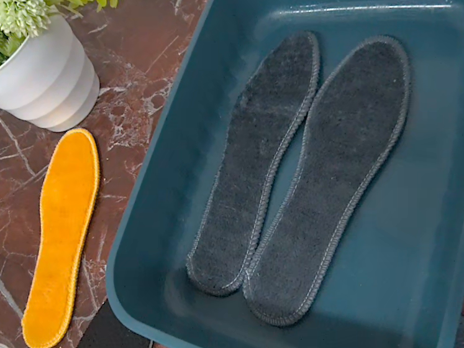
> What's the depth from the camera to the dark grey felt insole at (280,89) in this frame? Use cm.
The camera is 40.1 cm from the dark grey felt insole at (280,89).
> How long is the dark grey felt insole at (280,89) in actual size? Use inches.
Looks like 10.0 in.
